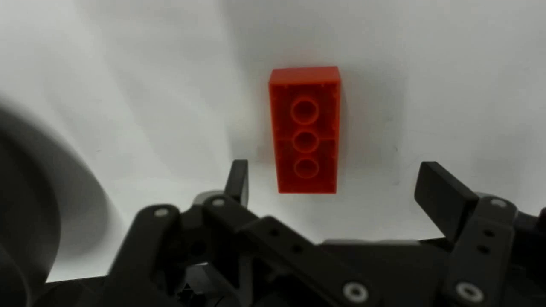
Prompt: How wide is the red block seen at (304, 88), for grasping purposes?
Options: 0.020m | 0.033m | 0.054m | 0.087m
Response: 0.033m

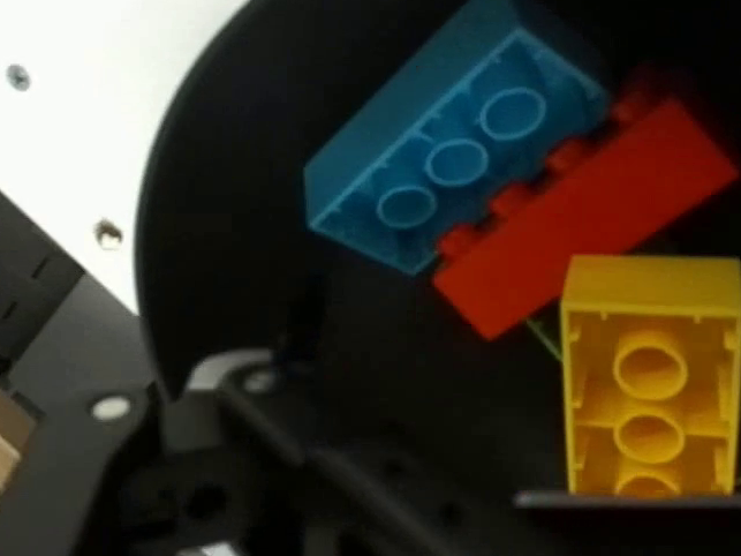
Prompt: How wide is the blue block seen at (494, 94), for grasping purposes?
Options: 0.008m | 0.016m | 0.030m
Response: 0.030m

